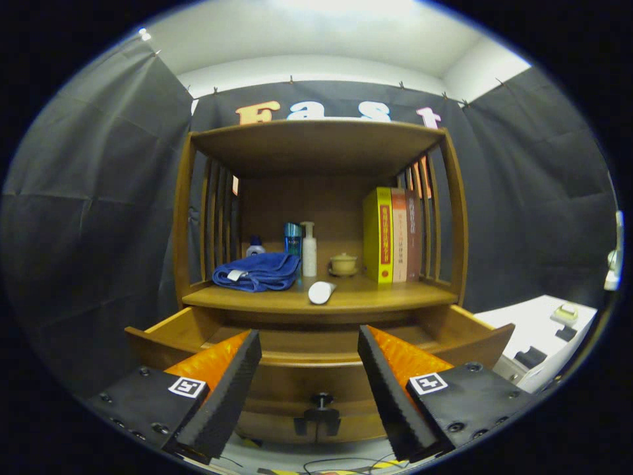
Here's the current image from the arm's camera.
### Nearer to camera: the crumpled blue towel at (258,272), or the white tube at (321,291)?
The white tube

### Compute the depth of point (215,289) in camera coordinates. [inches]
17.4 inches

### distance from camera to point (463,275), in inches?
13.4 inches

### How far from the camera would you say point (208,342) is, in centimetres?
36.6 centimetres

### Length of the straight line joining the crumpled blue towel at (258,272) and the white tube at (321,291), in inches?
6.8 inches

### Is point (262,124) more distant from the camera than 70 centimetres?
No

